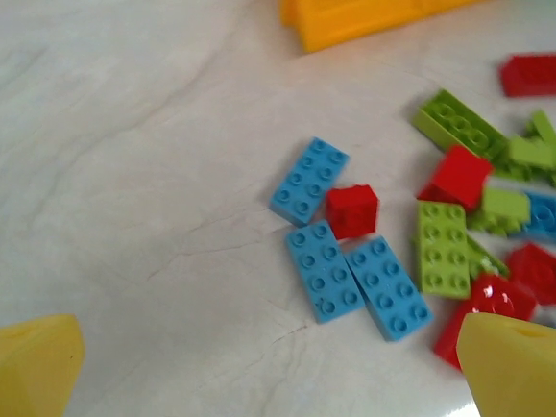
To slide the lime green brick at pixel (442, 231) to the horizontal centre of the photo, which way should it move, left or right?
A) right
B) left
Answer:
B
Is this statement false or true: the small blue brick at pixel (328, 283) is not to the left of the lime green brick at pixel (442, 231)?
A) false
B) true
Answer:
A
